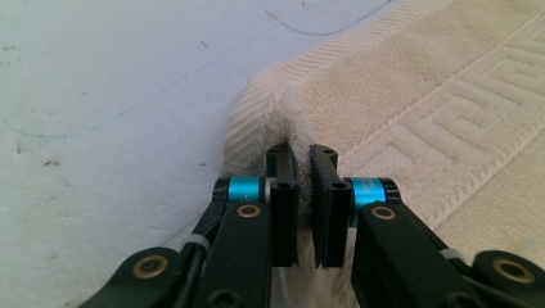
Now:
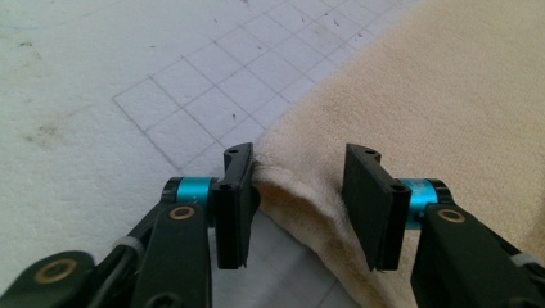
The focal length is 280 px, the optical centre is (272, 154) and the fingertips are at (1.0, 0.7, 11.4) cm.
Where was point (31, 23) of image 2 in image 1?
[59, 129]
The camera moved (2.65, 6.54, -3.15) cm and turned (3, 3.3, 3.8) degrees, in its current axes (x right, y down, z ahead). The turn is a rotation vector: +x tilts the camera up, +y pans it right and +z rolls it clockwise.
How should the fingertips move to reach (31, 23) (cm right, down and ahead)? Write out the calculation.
Same point in image 1: (59, 129)
Lens distortion: small
Without the rotation = (59, 129) rotated by (-3, -3.3, -3.8) degrees = (32, 158)
Shift in y = 158 − 23 = 135 px
Pixels from centre = 158 − 154 = 4 px
Depth = (focal length × move down − pixels from centre × move ahead) ÷ shift = (280 × 6.54 − 4 × (-3.15)) ÷ 135 = (1831.2 − (-12.6)) ÷ 135 = 1843.8 ÷ 135 = 13.7 cm
Right of the camera = (x − centre x) × depth ÷ focal length = (31 − 272) × 13.7 ÷ 280 = -11.8 cm
Down from the camera = (y − centre y) × depth ÷ focal length = (23 − 154) × 13.7 ÷ 280 = -6.4 cm
Offset = (right, down, depth) − fingertips = (-11.8, -6.4, 13.7) − (1.0, 0.7, 11.4) = (-12.8, -7.1, 2.3) cm
If I closed now, would that point be between the fingertips? no
